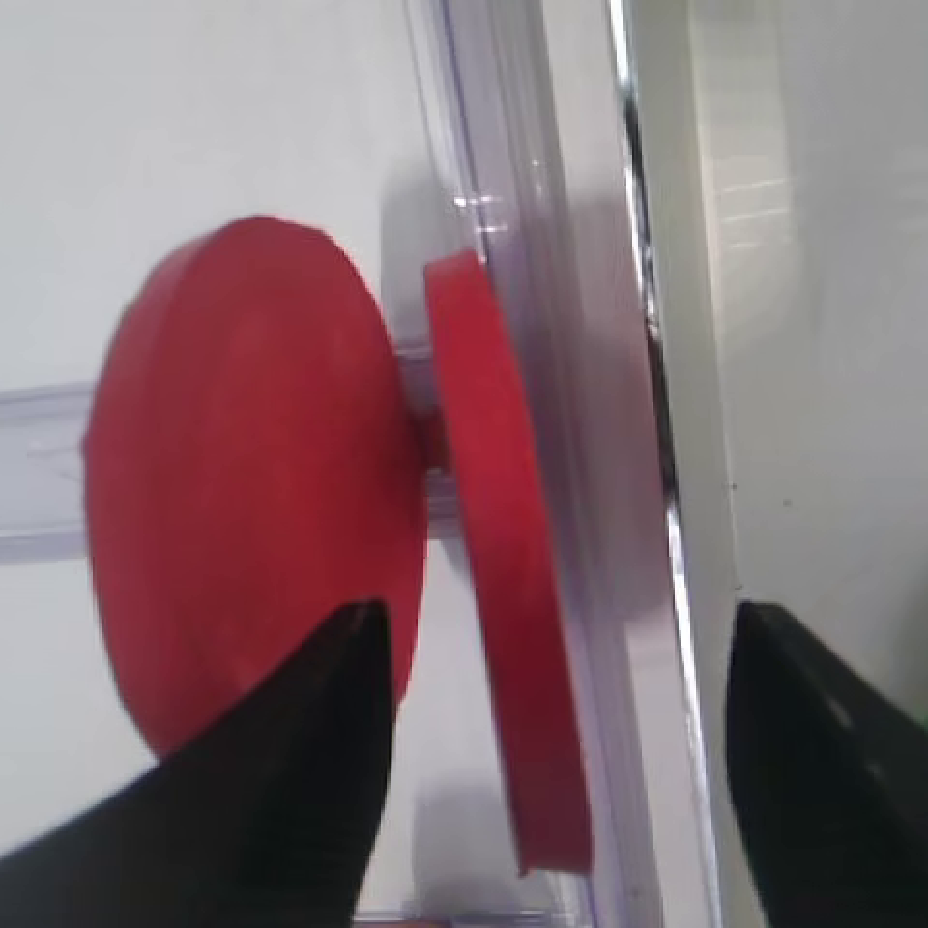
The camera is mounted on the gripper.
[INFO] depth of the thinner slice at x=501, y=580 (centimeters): 9.7
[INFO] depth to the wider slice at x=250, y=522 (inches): 4.4
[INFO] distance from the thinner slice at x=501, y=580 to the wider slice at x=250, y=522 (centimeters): 3.5
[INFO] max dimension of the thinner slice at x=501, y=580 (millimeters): 75
